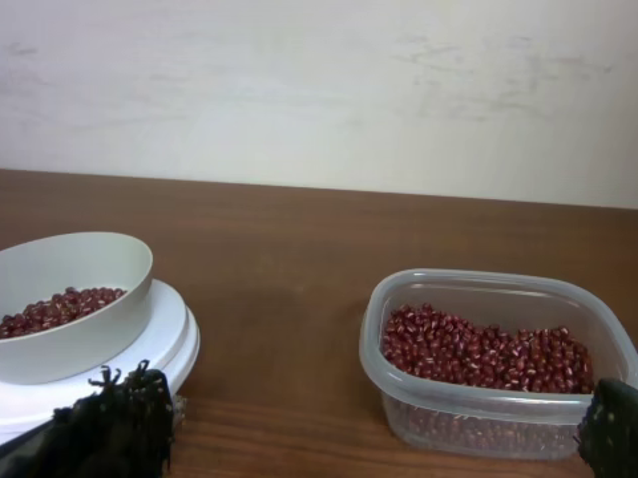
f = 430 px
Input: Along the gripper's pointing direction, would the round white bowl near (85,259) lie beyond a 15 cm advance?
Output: Yes.
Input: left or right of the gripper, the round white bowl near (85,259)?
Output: Should be left.
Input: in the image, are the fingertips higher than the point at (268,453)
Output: Yes.
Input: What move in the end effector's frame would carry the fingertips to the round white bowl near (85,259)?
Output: It's 22.7 cm to the left, 7.8 cm down and 21.4 cm forward in the gripper's frame.
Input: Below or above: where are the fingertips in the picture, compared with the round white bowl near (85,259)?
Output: In the picture, the fingertips are below the round white bowl near (85,259).
